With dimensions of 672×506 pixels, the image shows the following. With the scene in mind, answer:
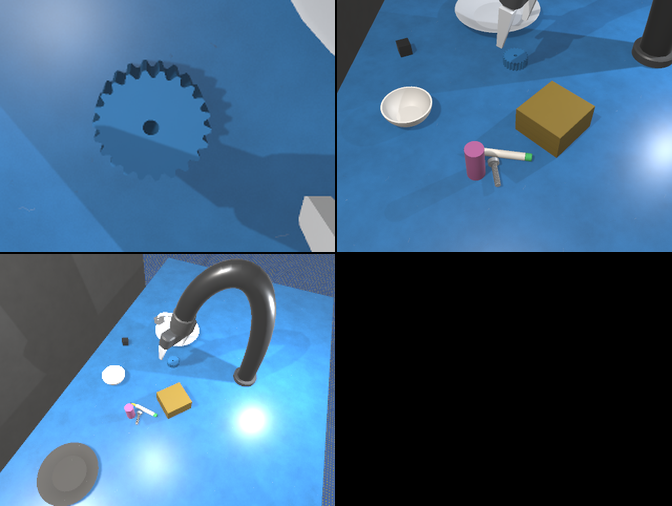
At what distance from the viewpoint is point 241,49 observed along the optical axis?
0.185 m

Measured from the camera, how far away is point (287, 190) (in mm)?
215

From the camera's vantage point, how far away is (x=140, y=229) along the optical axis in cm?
22.1

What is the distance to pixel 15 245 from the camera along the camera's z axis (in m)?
0.222

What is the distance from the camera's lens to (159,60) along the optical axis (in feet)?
0.605
